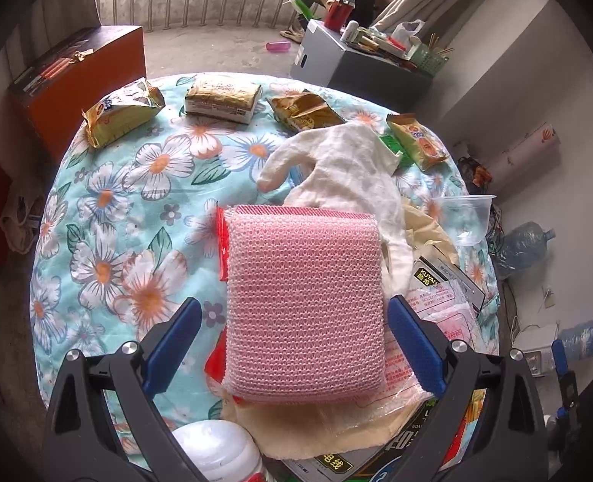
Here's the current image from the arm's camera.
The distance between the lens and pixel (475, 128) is 104.0cm.
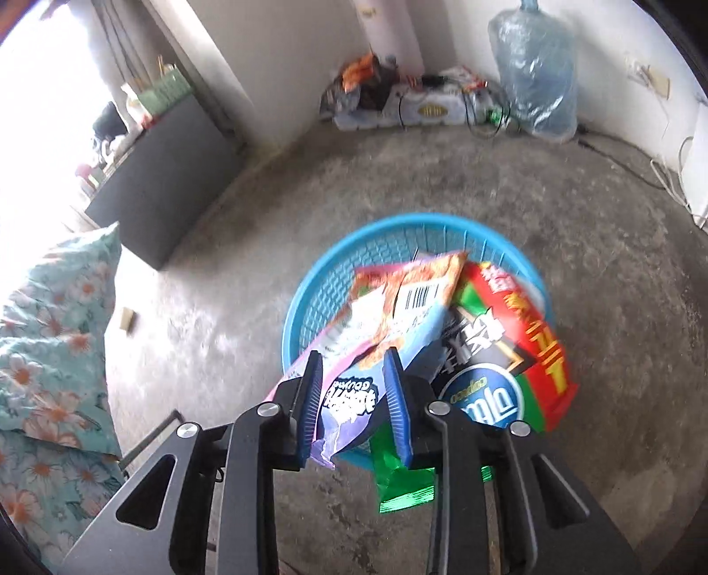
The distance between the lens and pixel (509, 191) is 51.4cm.
